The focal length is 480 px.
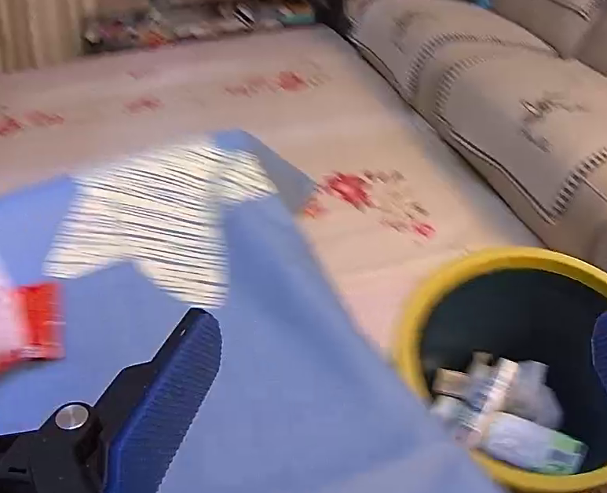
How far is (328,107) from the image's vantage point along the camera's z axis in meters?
1.641

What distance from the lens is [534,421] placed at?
0.422 m

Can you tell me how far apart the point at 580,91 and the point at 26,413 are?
1.330 meters

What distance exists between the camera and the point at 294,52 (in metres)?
2.044

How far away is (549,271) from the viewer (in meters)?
0.404

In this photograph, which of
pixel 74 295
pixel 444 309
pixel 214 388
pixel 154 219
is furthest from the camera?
pixel 444 309

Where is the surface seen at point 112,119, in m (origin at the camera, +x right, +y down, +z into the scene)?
(-0.712, -0.432, 1.626)

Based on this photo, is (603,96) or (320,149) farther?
(320,149)

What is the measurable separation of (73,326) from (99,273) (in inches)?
1.92

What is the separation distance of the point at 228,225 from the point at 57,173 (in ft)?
4.204

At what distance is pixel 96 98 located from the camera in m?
1.771

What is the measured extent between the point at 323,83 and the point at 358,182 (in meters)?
0.662

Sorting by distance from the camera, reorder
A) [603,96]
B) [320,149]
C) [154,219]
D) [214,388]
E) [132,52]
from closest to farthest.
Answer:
[214,388] < [154,219] < [603,96] < [320,149] < [132,52]

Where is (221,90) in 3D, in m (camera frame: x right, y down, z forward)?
(-0.328, -0.577, 1.753)

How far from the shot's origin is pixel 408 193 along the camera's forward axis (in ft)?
4.140

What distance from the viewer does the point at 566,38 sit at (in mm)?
1445

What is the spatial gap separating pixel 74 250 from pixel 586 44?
1.688 m

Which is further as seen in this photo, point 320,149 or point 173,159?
point 320,149

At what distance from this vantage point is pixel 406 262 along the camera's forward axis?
1.078 m

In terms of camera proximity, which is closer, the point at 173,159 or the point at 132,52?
the point at 173,159

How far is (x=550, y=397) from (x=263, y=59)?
73.92 inches

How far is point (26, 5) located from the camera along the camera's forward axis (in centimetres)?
210.7

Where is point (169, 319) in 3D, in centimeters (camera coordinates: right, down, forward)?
(-9.0, 4.9, 31.1)
